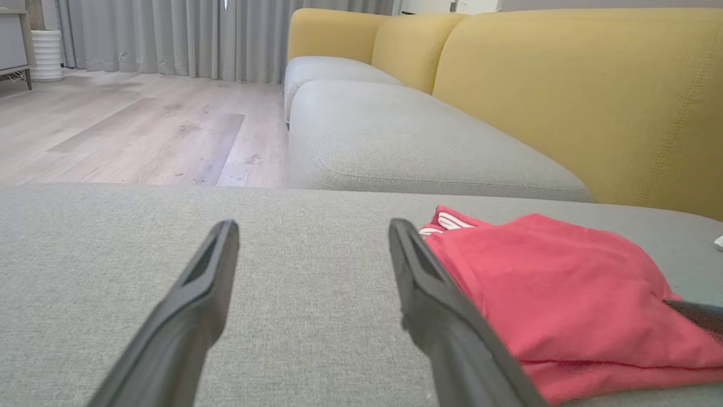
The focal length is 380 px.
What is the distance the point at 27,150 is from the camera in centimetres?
135.2

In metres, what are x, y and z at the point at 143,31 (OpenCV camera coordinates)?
(-1.912, -1.524, 3.121)

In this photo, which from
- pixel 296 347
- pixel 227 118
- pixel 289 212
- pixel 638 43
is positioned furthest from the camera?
pixel 227 118

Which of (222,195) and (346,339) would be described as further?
(222,195)

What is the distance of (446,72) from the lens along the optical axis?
5.183 ft

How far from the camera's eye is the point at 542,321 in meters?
0.249

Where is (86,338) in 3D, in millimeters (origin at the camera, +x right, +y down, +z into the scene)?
(-165, 82, 210)

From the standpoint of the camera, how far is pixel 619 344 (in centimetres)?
24.7

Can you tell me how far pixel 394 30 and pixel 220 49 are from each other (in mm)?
1839

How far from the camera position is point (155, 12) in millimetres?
3077

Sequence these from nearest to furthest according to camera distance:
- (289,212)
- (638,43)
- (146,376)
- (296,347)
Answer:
1. (146,376)
2. (296,347)
3. (289,212)
4. (638,43)

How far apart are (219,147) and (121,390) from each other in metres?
1.763

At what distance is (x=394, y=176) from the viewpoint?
67.5cm

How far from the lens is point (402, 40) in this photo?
2.095m

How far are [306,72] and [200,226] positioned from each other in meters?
1.677

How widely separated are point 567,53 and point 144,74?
339.2cm

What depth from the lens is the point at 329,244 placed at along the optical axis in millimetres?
343

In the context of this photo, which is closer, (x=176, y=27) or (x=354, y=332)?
(x=354, y=332)

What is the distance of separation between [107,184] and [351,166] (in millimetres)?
385

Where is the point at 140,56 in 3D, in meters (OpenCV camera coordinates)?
(-1.987, -1.333, 3.200)

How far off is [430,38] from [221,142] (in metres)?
1.068

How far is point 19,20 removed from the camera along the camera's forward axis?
2045 millimetres
